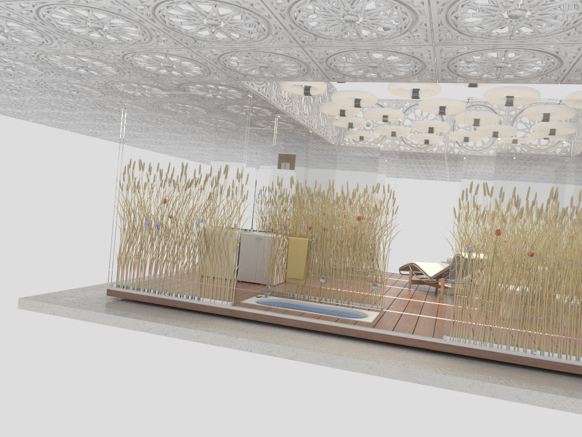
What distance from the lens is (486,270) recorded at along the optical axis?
5.28 metres

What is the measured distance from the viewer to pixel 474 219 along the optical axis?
532 centimetres

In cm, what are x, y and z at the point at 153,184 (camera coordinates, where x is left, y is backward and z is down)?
(178, -652, -44)

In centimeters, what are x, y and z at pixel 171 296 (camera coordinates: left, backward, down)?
(152, -642, 99)

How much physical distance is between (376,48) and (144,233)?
148 inches

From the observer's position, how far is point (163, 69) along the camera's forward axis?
607 centimetres

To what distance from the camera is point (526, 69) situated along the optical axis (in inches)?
191

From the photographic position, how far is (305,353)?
204 inches

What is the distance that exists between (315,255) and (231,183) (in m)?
1.72

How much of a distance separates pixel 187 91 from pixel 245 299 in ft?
10.1

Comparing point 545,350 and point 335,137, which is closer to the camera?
point 545,350

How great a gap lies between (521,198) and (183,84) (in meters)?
4.43

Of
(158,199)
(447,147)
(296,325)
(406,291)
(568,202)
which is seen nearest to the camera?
(568,202)

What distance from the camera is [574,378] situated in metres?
5.04

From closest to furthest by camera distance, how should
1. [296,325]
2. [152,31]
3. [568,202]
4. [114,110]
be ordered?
[152,31]
[568,202]
[296,325]
[114,110]

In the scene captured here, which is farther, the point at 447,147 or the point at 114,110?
the point at 447,147

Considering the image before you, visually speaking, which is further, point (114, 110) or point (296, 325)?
point (114, 110)

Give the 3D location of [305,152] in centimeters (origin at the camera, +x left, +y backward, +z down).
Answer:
(-21, -720, -94)

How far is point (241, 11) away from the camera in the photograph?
4075 millimetres

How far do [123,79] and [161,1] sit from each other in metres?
3.12

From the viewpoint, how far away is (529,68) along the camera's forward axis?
5.27 metres

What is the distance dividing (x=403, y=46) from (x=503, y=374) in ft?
10.7

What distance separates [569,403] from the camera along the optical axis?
4431mm
